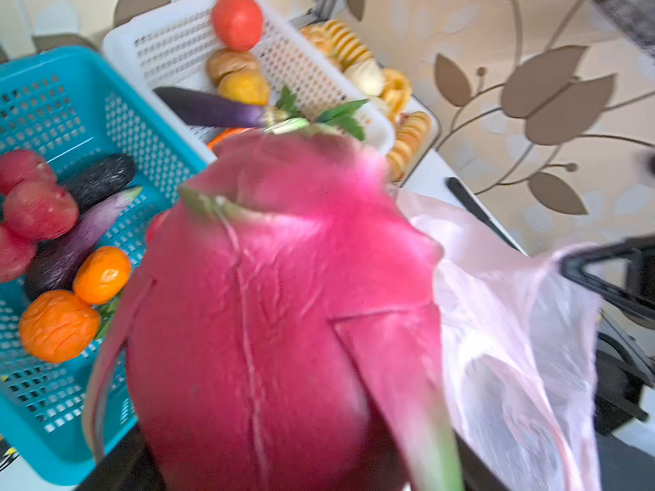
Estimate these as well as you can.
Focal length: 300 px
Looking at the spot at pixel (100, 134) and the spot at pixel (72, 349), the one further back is the spot at pixel (100, 134).
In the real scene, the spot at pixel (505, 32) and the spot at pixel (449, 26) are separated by 0.10 meters, point to point.
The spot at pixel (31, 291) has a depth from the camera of 0.27 meters.
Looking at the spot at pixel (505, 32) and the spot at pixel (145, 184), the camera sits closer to the spot at pixel (145, 184).
